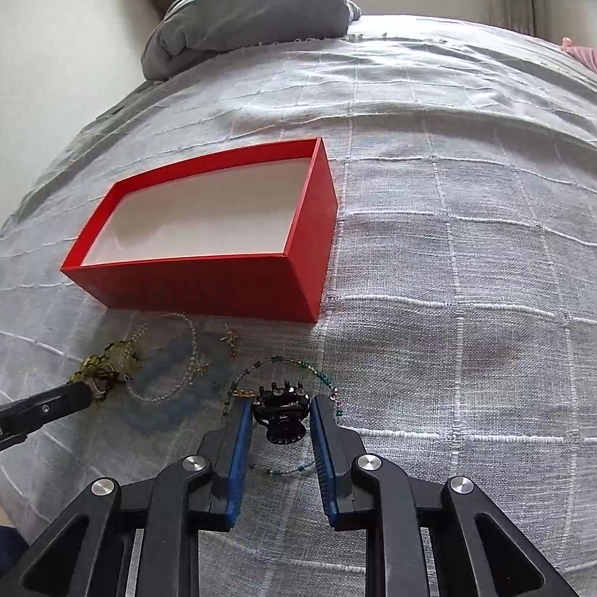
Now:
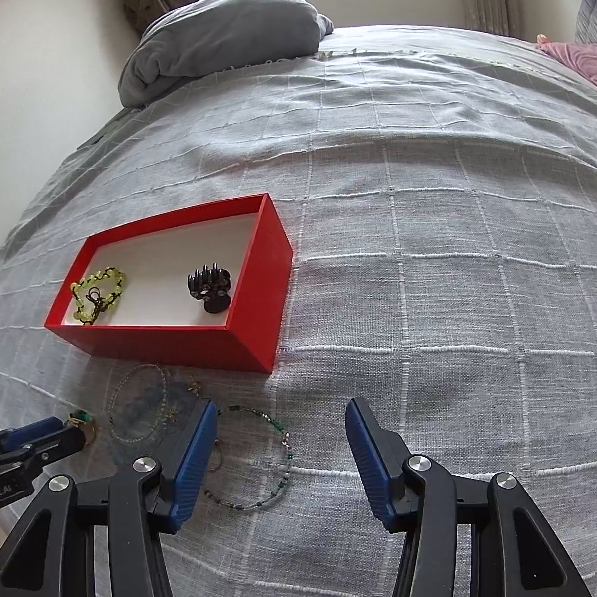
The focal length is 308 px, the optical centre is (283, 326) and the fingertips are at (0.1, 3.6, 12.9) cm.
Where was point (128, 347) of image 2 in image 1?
[156, 291]
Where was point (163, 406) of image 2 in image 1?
[193, 360]
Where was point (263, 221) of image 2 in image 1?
[317, 164]
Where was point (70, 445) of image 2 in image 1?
[76, 402]
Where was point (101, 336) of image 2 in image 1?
[128, 276]
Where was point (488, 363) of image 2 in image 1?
[537, 325]
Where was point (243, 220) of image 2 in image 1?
[293, 164]
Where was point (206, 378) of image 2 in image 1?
[242, 328]
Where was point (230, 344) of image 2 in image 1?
[285, 276]
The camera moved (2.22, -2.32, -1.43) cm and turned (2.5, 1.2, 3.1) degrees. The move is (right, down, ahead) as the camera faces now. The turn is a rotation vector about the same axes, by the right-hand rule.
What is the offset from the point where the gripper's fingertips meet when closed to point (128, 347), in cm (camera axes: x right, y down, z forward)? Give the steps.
Same point in image 1: (156, 291)
Lens distortion: too large to triangulate
Depth by eye ≈ 18.4 cm
Right of the camera ≈ -10.2 cm
Down from the camera ≈ 1.4 cm
Offset = (right, down, depth) − fingertips = (-10.2, 1.4, 18.4) − (0.1, 3.6, 12.9) = (-10.3, -2.2, 5.5) cm
Between the fingers? no
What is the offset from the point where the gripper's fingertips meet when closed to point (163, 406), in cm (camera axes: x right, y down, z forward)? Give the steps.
Same point in image 1: (193, 360)
Lens distortion: too large to triangulate
Depth by eye ≈ 19.0 cm
Right of the camera ≈ -8.0 cm
Down from the camera ≈ 5.4 cm
Offset = (right, down, depth) − fingertips = (-8.0, 5.4, 19.0) − (0.1, 3.6, 12.9) = (-8.1, 1.8, 6.1) cm
Between the fingers? no
